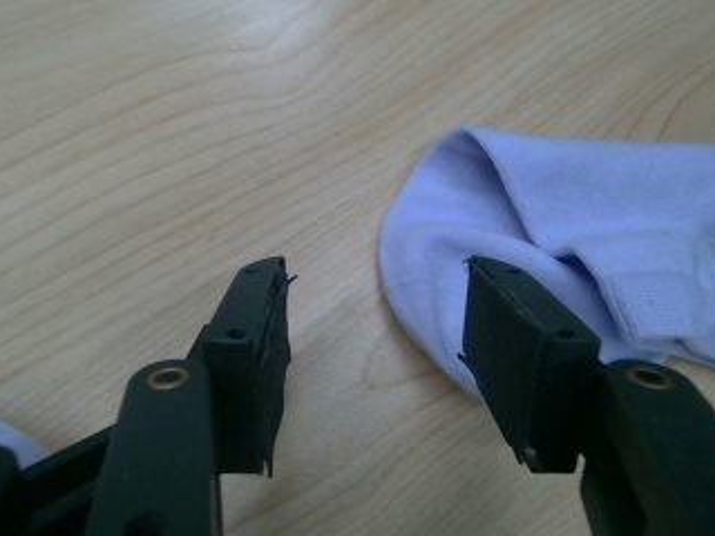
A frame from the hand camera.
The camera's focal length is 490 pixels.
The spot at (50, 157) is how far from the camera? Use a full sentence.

Relative to the camera, the spot at (50, 157) sits at a depth of 144 mm.

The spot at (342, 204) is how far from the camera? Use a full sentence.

Relative to the camera, the spot at (342, 204) sits at a depth of 145 mm.

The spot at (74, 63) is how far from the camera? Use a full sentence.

Relative to the camera, the spot at (74, 63) sits at a depth of 163 mm.

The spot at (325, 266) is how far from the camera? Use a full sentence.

Relative to the camera, the spot at (325, 266) sits at a depth of 135 mm.

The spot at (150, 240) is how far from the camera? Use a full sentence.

Relative to the camera, the spot at (150, 240) sits at a depth of 134 mm.

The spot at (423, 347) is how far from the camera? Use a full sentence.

Relative to the camera, the spot at (423, 347) sits at a depth of 124 mm.

